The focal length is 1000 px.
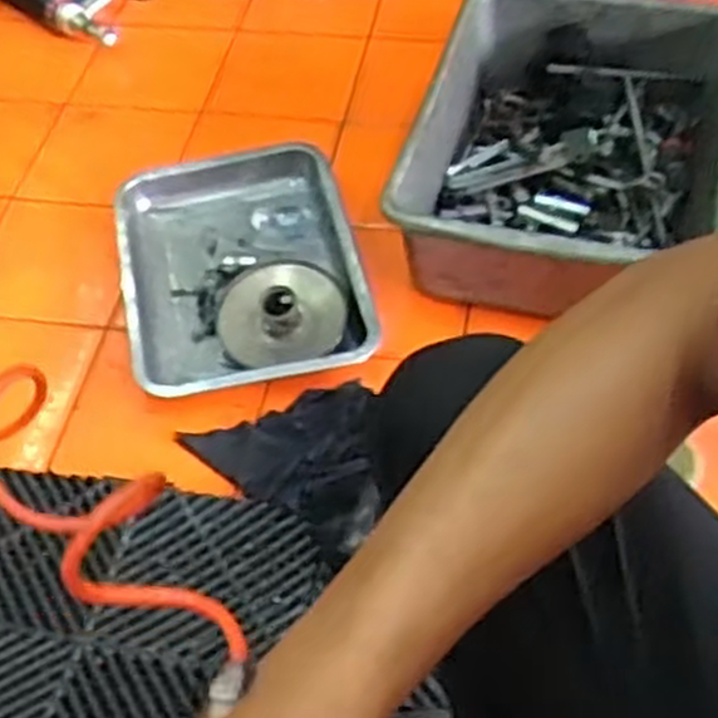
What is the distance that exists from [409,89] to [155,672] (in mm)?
933

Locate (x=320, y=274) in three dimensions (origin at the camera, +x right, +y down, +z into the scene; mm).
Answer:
(-43, -94, 1115)

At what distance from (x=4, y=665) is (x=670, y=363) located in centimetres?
69.7

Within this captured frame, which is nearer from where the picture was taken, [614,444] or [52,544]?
[614,444]

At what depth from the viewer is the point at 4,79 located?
4.668 ft

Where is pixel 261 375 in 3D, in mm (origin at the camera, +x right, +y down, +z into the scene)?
(-101, 18, 1030)

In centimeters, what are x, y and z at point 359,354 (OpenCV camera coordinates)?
(0.0, -0.4, 105.6)

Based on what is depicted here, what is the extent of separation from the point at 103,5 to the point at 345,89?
0.415 meters

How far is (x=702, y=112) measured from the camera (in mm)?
1285

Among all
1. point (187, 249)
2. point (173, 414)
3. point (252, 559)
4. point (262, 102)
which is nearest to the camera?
point (252, 559)

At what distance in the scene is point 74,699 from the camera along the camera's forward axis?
2.797ft

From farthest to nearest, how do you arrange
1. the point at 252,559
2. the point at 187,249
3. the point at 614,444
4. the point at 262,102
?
the point at 262,102
the point at 187,249
the point at 252,559
the point at 614,444

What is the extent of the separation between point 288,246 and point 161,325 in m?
0.180

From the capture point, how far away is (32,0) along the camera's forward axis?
62.84 inches

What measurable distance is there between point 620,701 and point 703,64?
91.6 cm

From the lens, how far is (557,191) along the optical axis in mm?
1196

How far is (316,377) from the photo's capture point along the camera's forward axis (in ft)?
3.455

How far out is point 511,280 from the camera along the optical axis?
3.626 ft

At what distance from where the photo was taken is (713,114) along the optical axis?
1.275 metres

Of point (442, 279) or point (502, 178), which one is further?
point (502, 178)

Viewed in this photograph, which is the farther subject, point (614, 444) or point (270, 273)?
point (270, 273)

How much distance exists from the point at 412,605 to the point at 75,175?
1.168 metres

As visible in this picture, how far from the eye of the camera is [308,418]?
39.67 inches
